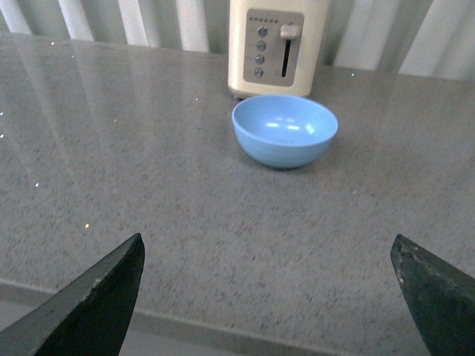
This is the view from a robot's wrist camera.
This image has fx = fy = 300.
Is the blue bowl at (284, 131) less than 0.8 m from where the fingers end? yes
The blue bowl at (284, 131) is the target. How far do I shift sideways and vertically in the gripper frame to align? right by 0.061 m; down by 0.083 m
